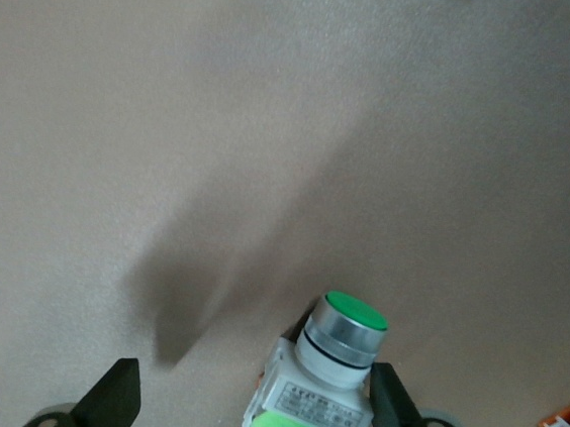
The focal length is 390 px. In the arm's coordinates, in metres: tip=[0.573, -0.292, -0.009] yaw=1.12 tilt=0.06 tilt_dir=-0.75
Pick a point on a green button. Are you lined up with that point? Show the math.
Green button: pixel (321, 380)
Where the gripper would land: (255, 385)
Error right in the image ≈ 0.026 m
Error up in the image ≈ 0.018 m
Image right, in the arm's axes = (cos(yaw), sin(yaw)) = (cos(1.12), sin(1.12)) = (0.436, 0.900)
Image up, in the arm's axes = (-sin(yaw), cos(yaw)) = (-0.900, 0.436)
Move = error right * image right + error up * image up = 0.026 * (0.436, 0.900) + 0.018 * (-0.900, 0.436) = (-0.005, 0.031) m
Goal = tip + move = (0.573, -0.292) + (-0.005, 0.031) = (0.568, -0.261) m
Length of the move = sqrt((-0.005)^2 + 0.031^2) = 0.031 m
Lined up (within 0.02 m)? 0.031 >= 0.02, so no
